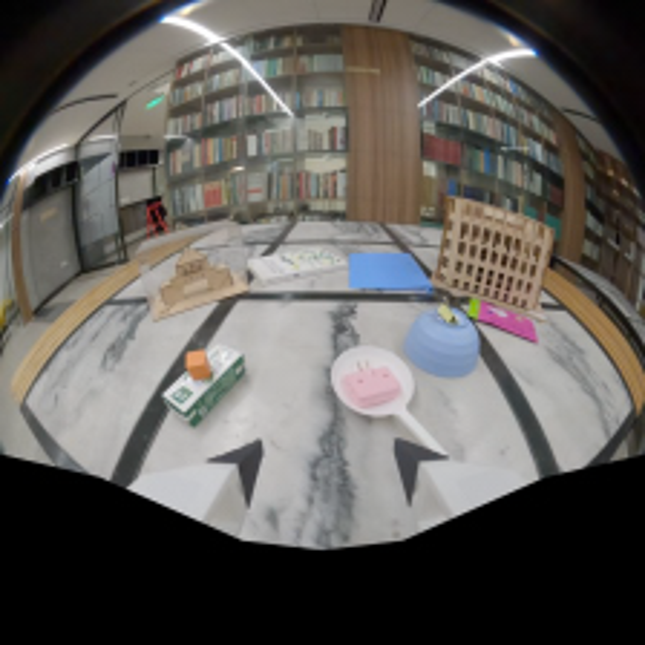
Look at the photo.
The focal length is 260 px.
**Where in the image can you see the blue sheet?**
(387, 269)

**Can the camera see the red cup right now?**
no

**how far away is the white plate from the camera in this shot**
approx. 347mm

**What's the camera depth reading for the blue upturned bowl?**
approx. 360mm

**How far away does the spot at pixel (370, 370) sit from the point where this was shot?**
approx. 342mm

